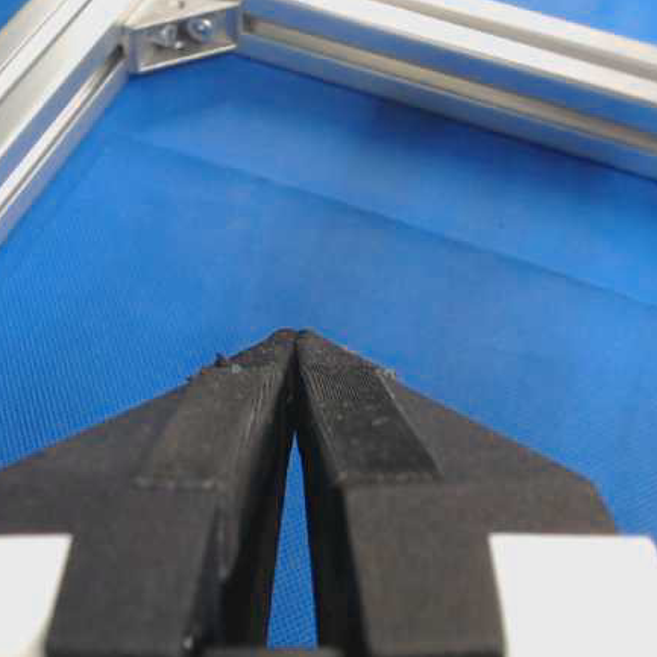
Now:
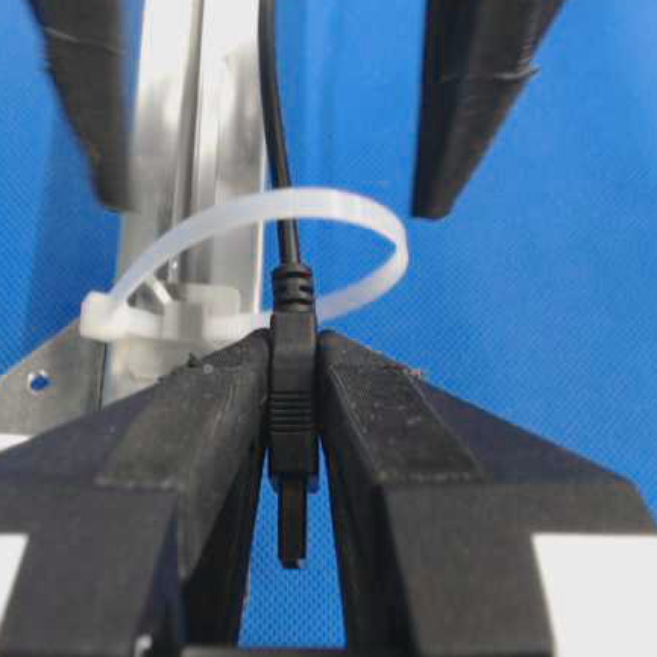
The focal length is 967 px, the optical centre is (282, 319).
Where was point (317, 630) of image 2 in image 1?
out of view
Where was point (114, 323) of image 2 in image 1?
out of view
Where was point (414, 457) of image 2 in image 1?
on the gripper
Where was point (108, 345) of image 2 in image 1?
out of view
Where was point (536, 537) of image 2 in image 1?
on the gripper
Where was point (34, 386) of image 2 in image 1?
out of view
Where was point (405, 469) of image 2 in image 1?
on the gripper
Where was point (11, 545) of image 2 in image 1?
on the gripper
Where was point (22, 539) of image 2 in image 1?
on the gripper
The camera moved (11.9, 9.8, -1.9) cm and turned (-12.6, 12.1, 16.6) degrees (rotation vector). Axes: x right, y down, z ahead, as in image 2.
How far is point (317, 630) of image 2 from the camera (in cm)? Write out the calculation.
In image 1: out of view, so can't triangulate
Depth ≈ 19.2 cm
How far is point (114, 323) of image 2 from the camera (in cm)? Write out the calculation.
In image 1: out of view, so can't triangulate
Depth ≈ 17.5 cm
